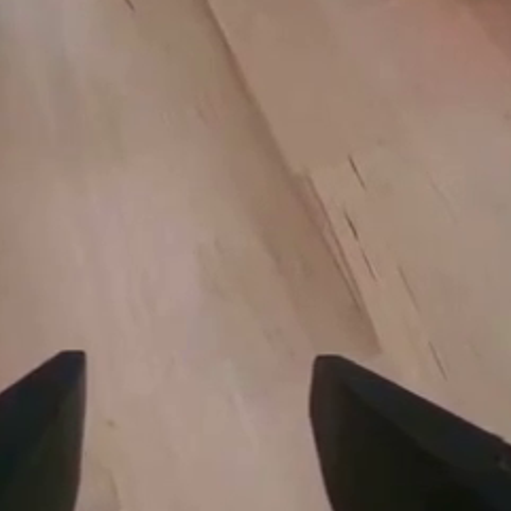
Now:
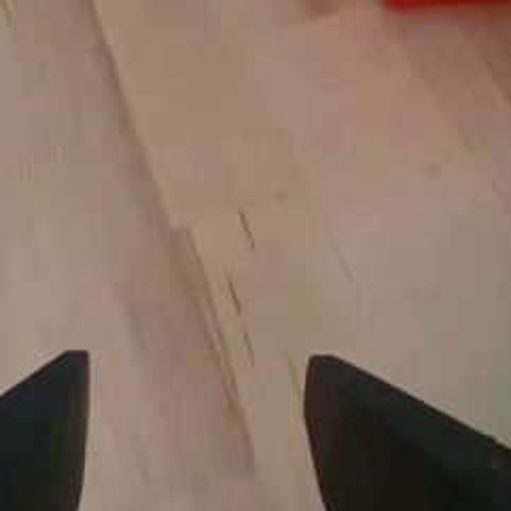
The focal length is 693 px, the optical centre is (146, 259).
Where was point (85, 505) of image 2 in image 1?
[248, 386]
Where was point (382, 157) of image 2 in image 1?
[464, 107]
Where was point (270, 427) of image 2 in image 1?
[390, 321]
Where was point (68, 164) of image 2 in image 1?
[200, 127]
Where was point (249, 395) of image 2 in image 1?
[370, 298]
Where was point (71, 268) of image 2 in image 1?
[213, 209]
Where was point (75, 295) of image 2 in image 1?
[219, 230]
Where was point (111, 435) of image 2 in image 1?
[262, 334]
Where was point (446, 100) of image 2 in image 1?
out of view
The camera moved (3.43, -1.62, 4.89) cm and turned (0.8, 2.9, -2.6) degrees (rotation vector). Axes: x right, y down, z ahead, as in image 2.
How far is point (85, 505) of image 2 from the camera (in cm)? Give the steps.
In image 1: (248, 386)
Lens distortion: small
Corrected for the turn = (248, 386) rotated by (-0.8, -2.9, 2.6) degrees = (207, 399)
Shift in x = 207 − 85 = 122 px
Pixels from centre = 207 − 146 = 61 px
Depth = (focal length × move right − pixels from centre × move ahead) ÷ shift = (693 × 3.43 − 61 × 4.89) ÷ 122 = (2376.99 − 298.29) ÷ 122 = 2078.7 ÷ 122 = 17.0 cm
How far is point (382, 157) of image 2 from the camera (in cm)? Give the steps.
In image 1: (464, 107)
Lens distortion: small
Corrected for the turn = (464, 107) rotated by (-0.8, -2.9, 2.6) degrees = (428, 134)
Shift in x = 428 − 382 = 46 px
Pixels from centre = 428 − 146 = 282 px
Depth = (focal length × move right − pixels from centre × move ahead) ÷ shift = (693 × 3.43 − 282 × 4.89) ÷ 46 = (2376.99 − 1378.98) ÷ 46 = 998.01 ÷ 46 = 21.7 cm
